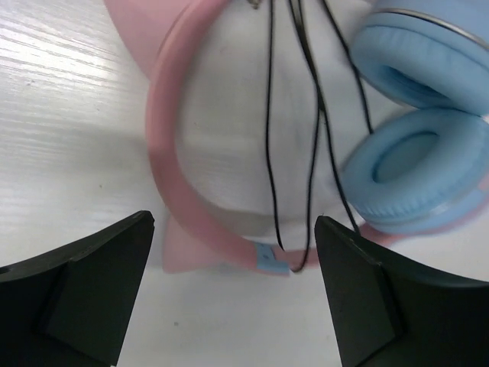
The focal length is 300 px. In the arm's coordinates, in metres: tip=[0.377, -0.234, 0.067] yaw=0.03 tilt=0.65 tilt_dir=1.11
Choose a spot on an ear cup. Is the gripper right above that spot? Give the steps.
Ear cup: pixel (425, 160)
Spot straight below the gripper: (209, 189)
Error right in the picture ≈ 0.105 m
Error up in the picture ≈ 0.026 m
Picture right, in the arm's axes = (cos(yaw), sin(yaw)) = (cos(0.03), sin(0.03)) = (1.000, 0.030)
Picture up, in the arm's axes = (-sin(yaw), cos(yaw)) = (-0.030, 1.000)
Move = error right · picture right + error up · picture up = 0.105 · (1.000, 0.030) + 0.026 · (-0.030, 1.000) = (0.104, 0.029) m
New position = tip + move = (0.377, -0.234) + (0.104, 0.029) = (0.481, -0.205) m
Length of the move = √(0.104² + 0.029²) = 0.108 m
Lined up (within 0.02 m)? 0.108 ≥ 0.02, so no
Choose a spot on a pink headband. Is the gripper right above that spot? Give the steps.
Pink headband: pixel (212, 246)
Spot straight below the gripper: (209, 189)
Error right in the picture ≈ -0.004 m
Error up in the picture ≈ -0.029 m
Picture right, in the arm's axes = (cos(yaw), sin(yaw)) = (cos(0.03), sin(0.03)) = (1.000, 0.030)
Picture up, in the arm's axes = (-sin(yaw), cos(yaw)) = (-0.030, 1.000)
Move = error right · picture right + error up · picture up = -0.004 · (1.000, 0.030) + (-0.029) · (-0.030, 1.000) = (-0.003, -0.029) m
New position = tip + move = (0.377, -0.234) + (-0.003, -0.029) = (0.374, -0.263) m
Length of the move = √((-0.003)² + (-0.029)²) = 0.029 m
Lined up (within 0.02 m)? 0.029 ≥ 0.02, so no
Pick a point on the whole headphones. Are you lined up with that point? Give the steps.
Whole headphones: pixel (415, 180)
Spot straight below the gripper: (209, 189)
Error right in the picture ≈ 0.097 m
Error up in the picture ≈ 0.017 m
Picture right, in the arm's axes = (cos(yaw), sin(yaw)) = (cos(0.03), sin(0.03)) = (1.000, 0.030)
Picture up, in the arm's axes = (-sin(yaw), cos(yaw)) = (-0.030, 1.000)
Move = error right · picture right + error up · picture up = 0.097 · (1.000, 0.030) + 0.017 · (-0.030, 1.000) = (0.096, 0.020) m
New position = tip + move = (0.377, -0.234) + (0.096, 0.020) = (0.473, -0.214) m
Length of the move = √(0.096² + 0.020²) = 0.098 m
Lined up (within 0.02 m)? 0.098 ≥ 0.02, so no
